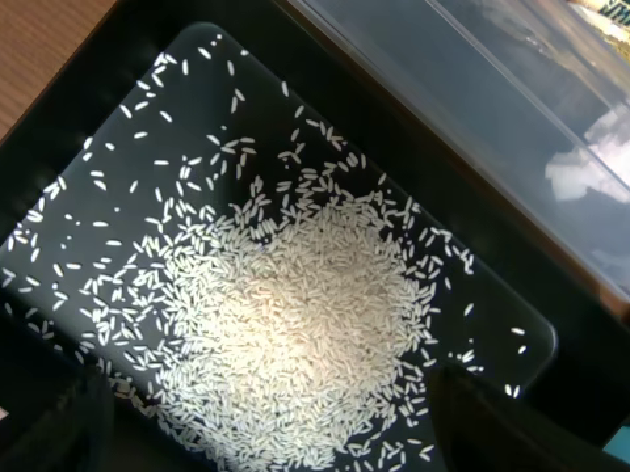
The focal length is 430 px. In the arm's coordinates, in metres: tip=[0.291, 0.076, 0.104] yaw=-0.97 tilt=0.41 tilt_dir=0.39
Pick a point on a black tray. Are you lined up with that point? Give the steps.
Black tray: pixel (586, 391)
Going straight down, the gripper lands at: (243, 293)
Error right in the picture ≈ 0.163 m
Error up in the picture ≈ -0.044 m
Picture right, in the arm's axes = (cos(yaw), sin(yaw)) = (cos(-0.97), sin(-0.97)) = (0.565, -0.825)
Picture up, in the arm's axes = (-sin(yaw), cos(yaw)) = (0.825, 0.565)
Move = error right · picture right + error up · picture up = 0.163 · (0.565, -0.825) + (-0.044) · (0.825, 0.565) = (0.056, -0.159) m
Goal = tip + move = (0.291, 0.076) + (0.056, -0.159) = (0.347, -0.083) m
Distance to move = √(0.056² + (-0.159)²) = 0.169 m
Lined up (within 0.02 m)? 0.169 ≥ 0.02, so no
